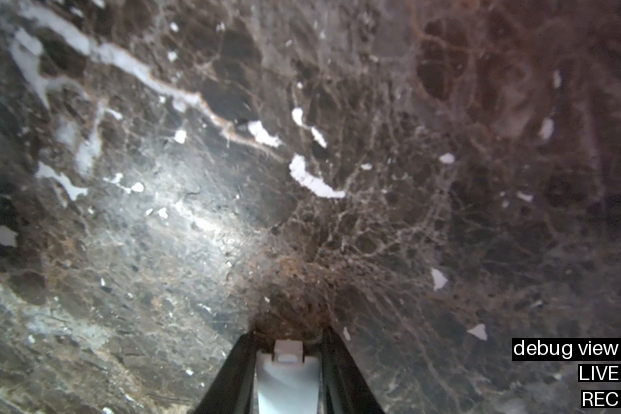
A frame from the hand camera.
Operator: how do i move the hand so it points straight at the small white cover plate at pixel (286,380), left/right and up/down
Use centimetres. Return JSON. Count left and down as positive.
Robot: {"left_cm": -0.1, "down_cm": 1.2}
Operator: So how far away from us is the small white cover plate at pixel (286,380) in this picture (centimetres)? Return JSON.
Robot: {"result_cm": 9.5}
